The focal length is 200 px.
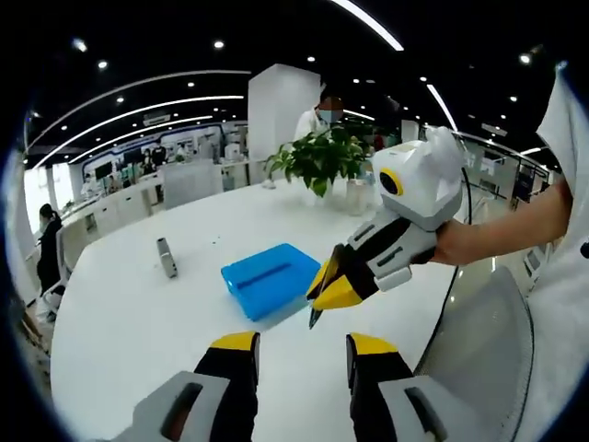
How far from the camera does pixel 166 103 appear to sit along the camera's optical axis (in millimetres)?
2596

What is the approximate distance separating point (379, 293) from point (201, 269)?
0.424m

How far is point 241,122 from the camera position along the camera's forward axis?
4.690 meters

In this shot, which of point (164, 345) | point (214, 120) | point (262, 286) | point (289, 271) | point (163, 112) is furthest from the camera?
point (214, 120)

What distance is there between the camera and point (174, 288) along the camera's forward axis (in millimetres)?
370

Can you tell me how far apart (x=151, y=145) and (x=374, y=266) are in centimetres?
568.5

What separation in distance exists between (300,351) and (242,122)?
19.552 feet

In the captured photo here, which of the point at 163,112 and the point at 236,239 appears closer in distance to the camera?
the point at 236,239

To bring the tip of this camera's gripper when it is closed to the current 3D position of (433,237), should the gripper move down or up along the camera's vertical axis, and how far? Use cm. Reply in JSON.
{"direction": "up", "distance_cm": 6.0}

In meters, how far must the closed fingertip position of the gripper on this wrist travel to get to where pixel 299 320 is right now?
0.223

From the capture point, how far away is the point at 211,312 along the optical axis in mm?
324

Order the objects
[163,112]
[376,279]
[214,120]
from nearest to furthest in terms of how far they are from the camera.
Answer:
[376,279] → [163,112] → [214,120]

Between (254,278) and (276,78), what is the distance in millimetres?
3108

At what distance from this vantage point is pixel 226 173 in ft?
11.231

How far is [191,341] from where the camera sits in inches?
10.28

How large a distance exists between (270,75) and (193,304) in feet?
11.072

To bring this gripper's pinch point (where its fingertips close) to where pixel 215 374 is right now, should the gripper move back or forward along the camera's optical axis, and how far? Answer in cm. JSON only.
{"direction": "back", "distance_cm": 5.5}

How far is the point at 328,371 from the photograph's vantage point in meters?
0.235

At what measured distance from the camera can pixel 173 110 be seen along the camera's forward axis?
3296 millimetres

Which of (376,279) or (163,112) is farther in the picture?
(163,112)

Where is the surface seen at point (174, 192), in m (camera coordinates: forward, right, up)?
(1.232, -1.018, 0.356)

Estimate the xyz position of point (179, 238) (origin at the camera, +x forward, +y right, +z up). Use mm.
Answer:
(570, -437, 0)

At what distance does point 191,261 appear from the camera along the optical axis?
1.522ft

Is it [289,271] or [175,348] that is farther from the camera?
[289,271]

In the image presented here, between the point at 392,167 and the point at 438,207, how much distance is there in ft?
0.160

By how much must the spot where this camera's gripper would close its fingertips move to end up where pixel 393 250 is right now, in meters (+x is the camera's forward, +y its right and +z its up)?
(0.044, 0.074, 0.049)

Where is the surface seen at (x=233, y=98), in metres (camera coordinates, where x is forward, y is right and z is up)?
(3.623, -1.778, 3.459)
